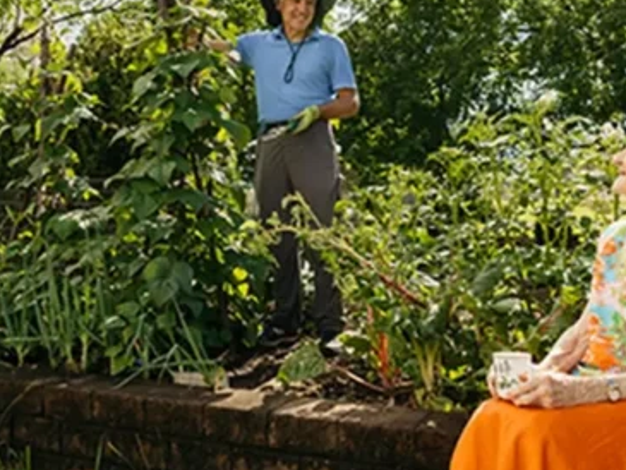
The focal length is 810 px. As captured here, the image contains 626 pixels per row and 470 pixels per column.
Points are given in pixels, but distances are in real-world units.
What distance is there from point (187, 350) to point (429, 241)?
849 mm

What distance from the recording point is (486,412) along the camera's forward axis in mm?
1584

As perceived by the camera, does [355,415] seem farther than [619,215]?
No

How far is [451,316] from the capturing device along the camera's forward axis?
7.41 feet

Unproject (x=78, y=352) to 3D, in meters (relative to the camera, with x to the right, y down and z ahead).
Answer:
(-0.78, 0.39, 2.82)

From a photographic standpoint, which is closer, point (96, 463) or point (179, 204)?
point (96, 463)

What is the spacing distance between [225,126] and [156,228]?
43cm

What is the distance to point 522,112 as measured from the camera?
8.99ft

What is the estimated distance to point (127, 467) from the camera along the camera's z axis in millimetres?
2390

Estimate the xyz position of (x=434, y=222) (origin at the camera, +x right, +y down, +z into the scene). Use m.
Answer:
(0.40, -0.04, 2.63)

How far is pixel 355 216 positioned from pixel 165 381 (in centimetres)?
79

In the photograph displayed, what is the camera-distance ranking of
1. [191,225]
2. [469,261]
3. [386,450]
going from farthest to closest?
1. [191,225]
2. [469,261]
3. [386,450]

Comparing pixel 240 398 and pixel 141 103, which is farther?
pixel 141 103

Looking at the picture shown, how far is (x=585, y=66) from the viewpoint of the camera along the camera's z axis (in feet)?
47.2

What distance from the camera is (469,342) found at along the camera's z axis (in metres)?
2.24

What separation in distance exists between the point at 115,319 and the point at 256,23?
11.1 metres

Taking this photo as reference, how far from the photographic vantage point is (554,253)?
2263 millimetres

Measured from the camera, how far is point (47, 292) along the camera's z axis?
291 centimetres

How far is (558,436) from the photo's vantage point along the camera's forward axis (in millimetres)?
1449

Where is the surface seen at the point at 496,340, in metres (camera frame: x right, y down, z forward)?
(0.50, 0.28, 2.18)

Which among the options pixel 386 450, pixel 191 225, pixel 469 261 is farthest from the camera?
pixel 191 225

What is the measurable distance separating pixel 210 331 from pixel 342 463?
95 centimetres

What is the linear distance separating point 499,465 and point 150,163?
164 cm
